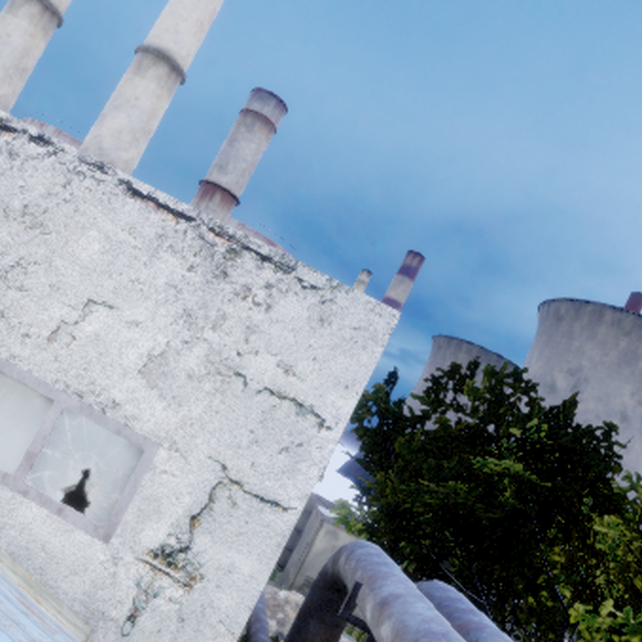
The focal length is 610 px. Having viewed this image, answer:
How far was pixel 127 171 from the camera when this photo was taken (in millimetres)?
27412

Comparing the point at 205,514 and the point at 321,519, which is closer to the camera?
the point at 205,514

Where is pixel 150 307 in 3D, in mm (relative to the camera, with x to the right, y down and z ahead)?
(-2151, -162, 7306)

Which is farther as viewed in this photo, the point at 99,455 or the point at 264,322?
the point at 99,455

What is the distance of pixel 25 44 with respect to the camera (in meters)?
27.0

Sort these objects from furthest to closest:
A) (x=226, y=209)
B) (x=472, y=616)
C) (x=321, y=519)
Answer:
(x=226, y=209) → (x=321, y=519) → (x=472, y=616)

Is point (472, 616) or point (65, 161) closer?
point (472, 616)

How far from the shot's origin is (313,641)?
751 cm

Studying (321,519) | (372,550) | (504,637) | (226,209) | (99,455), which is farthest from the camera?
(226,209)

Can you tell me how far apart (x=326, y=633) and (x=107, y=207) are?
5955 mm

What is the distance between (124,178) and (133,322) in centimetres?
187

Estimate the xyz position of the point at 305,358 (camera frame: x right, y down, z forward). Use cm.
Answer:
(-24, 47, 749)

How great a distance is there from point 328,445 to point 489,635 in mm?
2493

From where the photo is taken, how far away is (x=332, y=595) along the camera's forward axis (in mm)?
7567

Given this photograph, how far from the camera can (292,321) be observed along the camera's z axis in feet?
24.7

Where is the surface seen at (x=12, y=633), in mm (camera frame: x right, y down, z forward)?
(-3010, 3053, 5485)

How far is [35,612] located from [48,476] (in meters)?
11.2

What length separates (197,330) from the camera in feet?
24.1

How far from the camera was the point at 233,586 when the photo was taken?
7.05m

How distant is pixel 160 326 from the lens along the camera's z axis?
729 centimetres

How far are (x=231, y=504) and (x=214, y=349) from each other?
73.5 inches

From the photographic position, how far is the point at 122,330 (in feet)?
23.7

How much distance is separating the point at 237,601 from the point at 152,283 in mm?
3931
